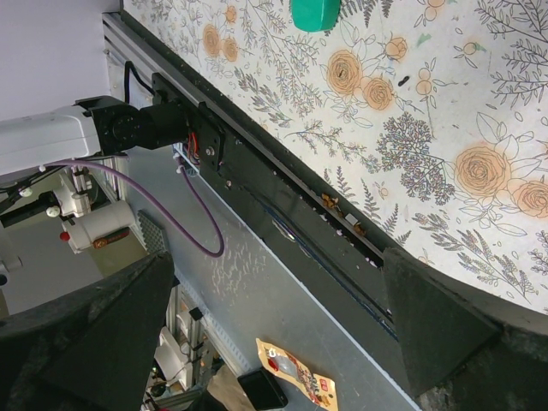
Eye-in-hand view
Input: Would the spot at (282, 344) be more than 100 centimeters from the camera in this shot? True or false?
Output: false
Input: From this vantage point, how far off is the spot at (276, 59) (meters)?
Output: Approximately 0.398 meters.
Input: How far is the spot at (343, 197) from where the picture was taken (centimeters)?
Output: Its depth is about 41.7 centimeters.
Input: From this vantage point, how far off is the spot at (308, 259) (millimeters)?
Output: Its depth is about 472 millimeters.
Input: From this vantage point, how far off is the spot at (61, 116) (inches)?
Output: Close to 18.0 inches.
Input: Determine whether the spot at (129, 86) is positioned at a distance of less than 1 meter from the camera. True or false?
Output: true
